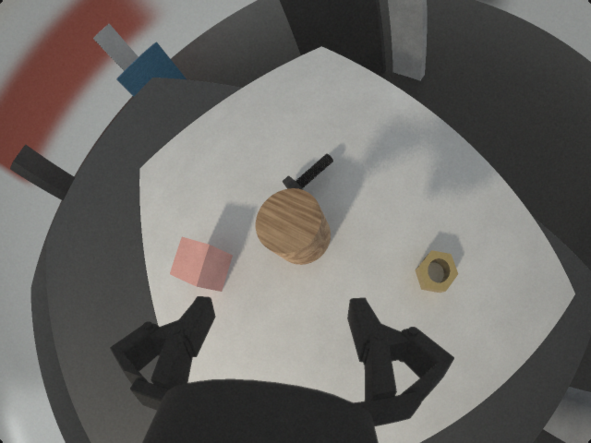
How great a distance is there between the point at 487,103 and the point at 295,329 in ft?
5.153

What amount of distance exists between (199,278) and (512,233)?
31.3 cm

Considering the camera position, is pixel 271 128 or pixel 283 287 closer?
pixel 283 287

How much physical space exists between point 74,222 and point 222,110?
589 millimetres

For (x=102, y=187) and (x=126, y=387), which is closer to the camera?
(x=126, y=387)

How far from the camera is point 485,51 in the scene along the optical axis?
1043 mm

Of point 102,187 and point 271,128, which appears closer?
point 271,128

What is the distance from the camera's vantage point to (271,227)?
188mm

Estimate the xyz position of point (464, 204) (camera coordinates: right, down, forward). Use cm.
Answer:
(16.9, -1.7, 18.5)

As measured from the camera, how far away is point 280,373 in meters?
0.181

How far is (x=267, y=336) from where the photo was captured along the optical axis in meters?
0.199

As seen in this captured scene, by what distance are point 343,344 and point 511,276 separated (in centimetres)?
17.6

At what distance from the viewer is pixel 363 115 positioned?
0.261 meters

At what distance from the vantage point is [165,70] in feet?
3.531

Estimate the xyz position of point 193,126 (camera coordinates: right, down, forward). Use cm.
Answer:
(-19.1, -17.7, 37.3)

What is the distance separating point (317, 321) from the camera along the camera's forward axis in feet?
0.628

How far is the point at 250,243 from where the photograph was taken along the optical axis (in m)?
0.242

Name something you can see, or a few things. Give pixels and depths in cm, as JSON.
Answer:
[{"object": "nut", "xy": [447, 269], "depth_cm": 16.2}, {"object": "cylinder", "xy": [293, 226], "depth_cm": 18.2}, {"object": "block", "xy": [200, 264], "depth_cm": 20.1}, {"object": "bolt", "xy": [308, 173], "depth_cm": 23.0}]
